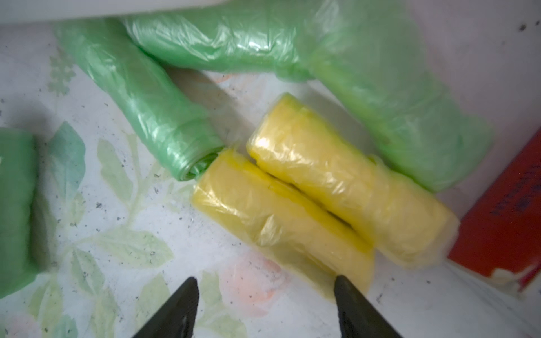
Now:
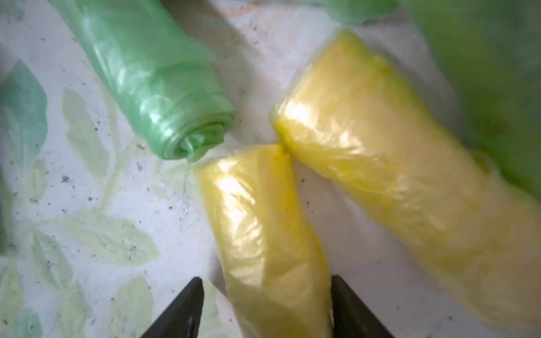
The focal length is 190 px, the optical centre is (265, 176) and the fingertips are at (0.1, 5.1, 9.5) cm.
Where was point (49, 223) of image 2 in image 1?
[85, 241]
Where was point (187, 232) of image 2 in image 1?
[194, 236]
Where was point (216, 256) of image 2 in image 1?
[217, 252]
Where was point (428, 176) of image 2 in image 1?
[342, 171]
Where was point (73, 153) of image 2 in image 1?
[105, 185]
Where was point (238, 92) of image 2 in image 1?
[225, 131]
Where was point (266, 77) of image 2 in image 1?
[243, 119]
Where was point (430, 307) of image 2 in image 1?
[377, 271]
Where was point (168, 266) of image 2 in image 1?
[180, 265]
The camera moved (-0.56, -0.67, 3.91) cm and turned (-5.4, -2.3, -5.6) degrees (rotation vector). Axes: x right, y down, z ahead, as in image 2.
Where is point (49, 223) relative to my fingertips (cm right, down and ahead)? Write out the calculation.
In image 1: (85, 241)
Lens distortion: small
Without the rotation = (85, 241) rotated by (5.4, 2.3, 5.6) degrees = (98, 203)
Shift in x = 98 − 49 = 49 px
Pixels from centre = 98 − 265 = -167 px
Depth = (focal length × move right − pixels from centre × move ahead) ÷ shift = (190 × (-0.56) − (-167) × 3.91) ÷ 49 = (-106.4 − (-652.97)) ÷ 49 = 546.57 ÷ 49 = 11.2 cm
Right of the camera ≈ -12.8 cm
Down from the camera ≈ 2.6 cm
From the fingertips = (right, down, depth) − fingertips = (-12.8, 2.6, 11.2) − (0.1, 5.1, 9.5) = (-12.9, -2.5, 1.7) cm
Between the fingers? no
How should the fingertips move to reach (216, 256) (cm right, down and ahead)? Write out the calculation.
In image 1: (217, 252)
Lens distortion: small
Without the rotation = (217, 252) rotated by (5.4, 2.3, 5.6) degrees = (220, 227)
Shift in y = 227 − 256 = -29 px
Pixels from centre = 227 − 176 = 51 px
Depth = (focal length × move down − pixels from centre × move ahead) ÷ shift = (190 × (-0.67) − 51 × 3.91) ÷ (-29) = (-127.3 − 199.41) ÷ (-29) = -326.71 ÷ (-29) = 11.3 cm
Right of the camera ≈ -2.9 cm
Down from the camera ≈ 4.4 cm
From the fingertips = (right, down, depth) − fingertips = (-2.9, 4.4, 11.3) − (0.1, 5.1, 9.5) = (-3.0, -0.7, 1.8) cm
Between the fingers? no
